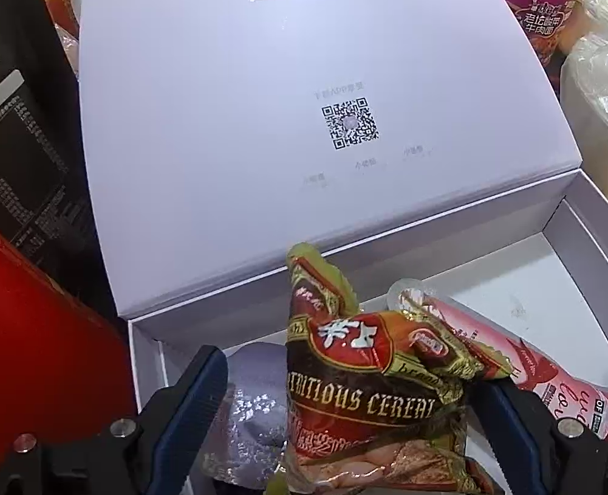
Check: the surface at (463, 40) nearer than 320 millimeters to camera?
=> Yes
What distance separates the surface at (358, 111) from the camera?
=> 141 millimeters
What is the depth value of the surface at (135, 142)?
=> 140 millimeters
Depth of the surface at (325, 416) from the viewer?
=> 83 millimeters
